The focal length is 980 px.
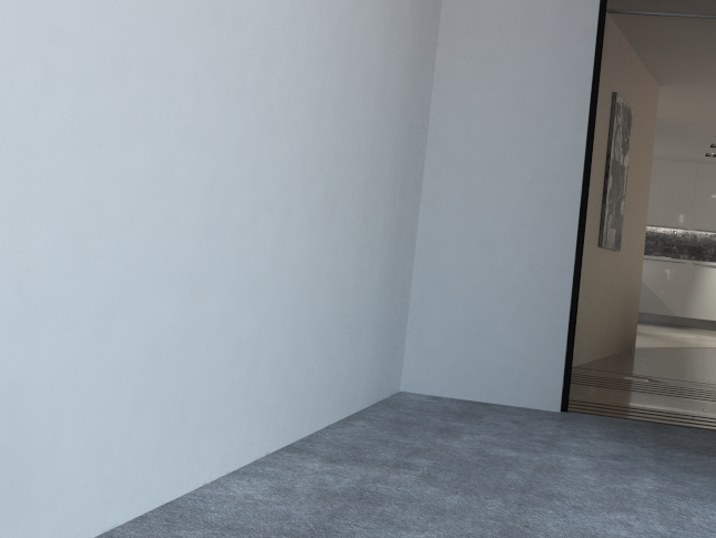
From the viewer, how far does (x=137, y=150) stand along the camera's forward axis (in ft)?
6.94

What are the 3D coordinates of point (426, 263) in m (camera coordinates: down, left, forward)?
(-0.03, -0.33, 4.69)

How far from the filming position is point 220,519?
2351 mm

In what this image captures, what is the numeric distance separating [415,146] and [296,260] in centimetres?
152

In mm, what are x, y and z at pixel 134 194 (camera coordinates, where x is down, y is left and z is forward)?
(-160, 470, 2127)

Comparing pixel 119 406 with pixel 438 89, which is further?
pixel 438 89

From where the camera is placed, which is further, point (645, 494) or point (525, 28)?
point (525, 28)

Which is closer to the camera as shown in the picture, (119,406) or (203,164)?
(119,406)

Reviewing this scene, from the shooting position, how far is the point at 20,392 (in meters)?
1.84

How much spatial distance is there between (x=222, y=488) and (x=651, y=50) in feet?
20.1

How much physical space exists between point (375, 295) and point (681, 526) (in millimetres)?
1773

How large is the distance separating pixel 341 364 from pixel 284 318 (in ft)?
2.31

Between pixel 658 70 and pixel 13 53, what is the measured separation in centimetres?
747

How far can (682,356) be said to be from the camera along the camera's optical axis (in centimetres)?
854

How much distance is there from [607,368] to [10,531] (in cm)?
546

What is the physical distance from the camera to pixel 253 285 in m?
2.81

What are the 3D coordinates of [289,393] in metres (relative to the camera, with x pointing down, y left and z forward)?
(0.40, 0.21, 3.21)

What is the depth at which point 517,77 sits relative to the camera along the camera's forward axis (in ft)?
15.0

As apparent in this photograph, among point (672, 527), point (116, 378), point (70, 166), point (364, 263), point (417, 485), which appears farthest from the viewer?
point (364, 263)

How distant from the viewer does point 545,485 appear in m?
2.98

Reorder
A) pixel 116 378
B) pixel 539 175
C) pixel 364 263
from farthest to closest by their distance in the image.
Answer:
1. pixel 539 175
2. pixel 364 263
3. pixel 116 378

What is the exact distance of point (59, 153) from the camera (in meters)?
1.85

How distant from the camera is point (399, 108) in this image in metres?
4.13
